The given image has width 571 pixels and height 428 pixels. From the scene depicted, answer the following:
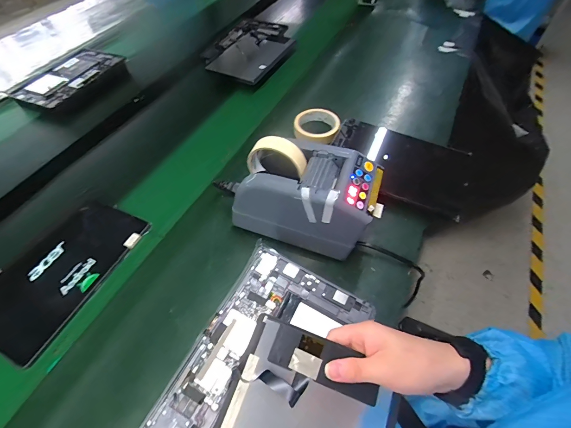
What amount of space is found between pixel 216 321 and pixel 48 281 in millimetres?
303

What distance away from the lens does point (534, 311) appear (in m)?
1.116

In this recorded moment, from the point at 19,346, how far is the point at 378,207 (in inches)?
21.05

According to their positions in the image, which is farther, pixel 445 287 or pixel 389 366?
pixel 445 287

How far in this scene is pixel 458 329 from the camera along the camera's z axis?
1.092 metres

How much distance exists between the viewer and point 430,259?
1.253 metres

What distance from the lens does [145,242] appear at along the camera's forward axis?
506mm

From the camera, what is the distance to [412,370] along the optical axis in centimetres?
29.4

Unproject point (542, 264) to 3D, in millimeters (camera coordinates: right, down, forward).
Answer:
(1037, 203, 1221)

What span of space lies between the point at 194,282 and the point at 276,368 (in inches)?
8.45

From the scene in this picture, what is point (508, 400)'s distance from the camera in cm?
30.1

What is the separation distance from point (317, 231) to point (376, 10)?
983 millimetres

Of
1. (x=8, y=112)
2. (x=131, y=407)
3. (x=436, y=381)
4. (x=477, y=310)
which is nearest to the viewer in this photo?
(x=436, y=381)

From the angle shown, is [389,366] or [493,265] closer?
[389,366]

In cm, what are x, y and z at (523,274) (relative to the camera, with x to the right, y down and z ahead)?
(93.7, 23.9, 119.6)

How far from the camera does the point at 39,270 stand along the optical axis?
479mm

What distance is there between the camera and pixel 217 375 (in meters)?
0.335

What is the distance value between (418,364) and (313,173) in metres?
0.260

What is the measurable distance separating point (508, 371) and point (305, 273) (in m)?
0.232

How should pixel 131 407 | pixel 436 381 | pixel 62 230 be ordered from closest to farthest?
pixel 436 381 → pixel 131 407 → pixel 62 230

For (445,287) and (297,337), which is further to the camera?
(445,287)

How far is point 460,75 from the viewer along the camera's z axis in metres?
0.778

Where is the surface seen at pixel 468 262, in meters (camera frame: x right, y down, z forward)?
(0.746, 0.200, 1.237)
